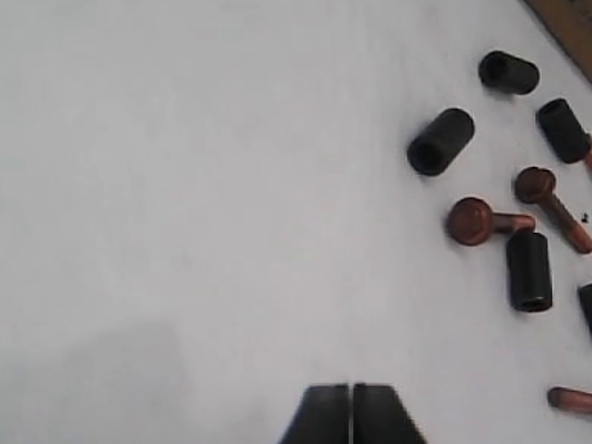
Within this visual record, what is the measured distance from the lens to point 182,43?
0.762ft

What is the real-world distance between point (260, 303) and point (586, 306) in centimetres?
22.7

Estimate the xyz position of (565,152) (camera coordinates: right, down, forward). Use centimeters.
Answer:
(14.8, -3.8, 41.0)

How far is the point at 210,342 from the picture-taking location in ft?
0.680

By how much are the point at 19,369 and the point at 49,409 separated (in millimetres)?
11

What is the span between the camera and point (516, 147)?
1.247ft

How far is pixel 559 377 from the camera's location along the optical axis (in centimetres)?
34.4

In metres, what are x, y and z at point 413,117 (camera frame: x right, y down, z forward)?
(0.050, -0.044, 0.317)

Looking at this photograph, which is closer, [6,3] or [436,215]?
[6,3]

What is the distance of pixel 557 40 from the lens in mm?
460

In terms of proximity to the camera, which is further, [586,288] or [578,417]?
[586,288]

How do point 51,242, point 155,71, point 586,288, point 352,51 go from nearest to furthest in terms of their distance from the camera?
point 51,242, point 155,71, point 352,51, point 586,288

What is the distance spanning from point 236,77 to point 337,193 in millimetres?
53

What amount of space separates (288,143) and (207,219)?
0.049m

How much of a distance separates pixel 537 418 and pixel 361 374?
0.377 feet

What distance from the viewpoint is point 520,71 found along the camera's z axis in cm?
36.8

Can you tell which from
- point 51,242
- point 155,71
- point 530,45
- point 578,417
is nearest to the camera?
point 51,242

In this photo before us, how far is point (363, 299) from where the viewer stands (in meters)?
0.259

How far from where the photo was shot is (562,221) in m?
0.379

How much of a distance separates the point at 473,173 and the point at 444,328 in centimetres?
8.4

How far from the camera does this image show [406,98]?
31.6 cm

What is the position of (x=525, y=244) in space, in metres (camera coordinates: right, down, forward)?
(0.104, 0.010, 0.338)

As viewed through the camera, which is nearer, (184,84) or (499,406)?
(184,84)
